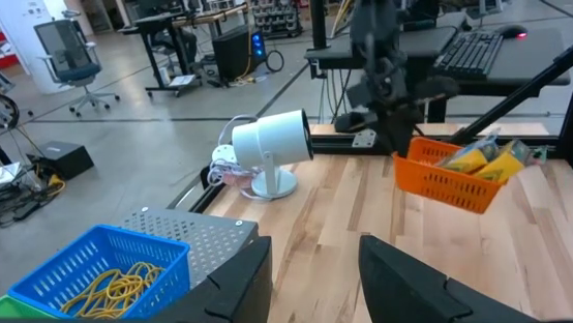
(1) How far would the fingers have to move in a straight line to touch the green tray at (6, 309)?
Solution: About 38.3 cm
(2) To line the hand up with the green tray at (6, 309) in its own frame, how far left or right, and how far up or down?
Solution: Left 29.4 cm and down 17.2 cm
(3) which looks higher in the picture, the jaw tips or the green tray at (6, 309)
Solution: The jaw tips
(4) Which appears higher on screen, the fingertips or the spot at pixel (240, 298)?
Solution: The fingertips
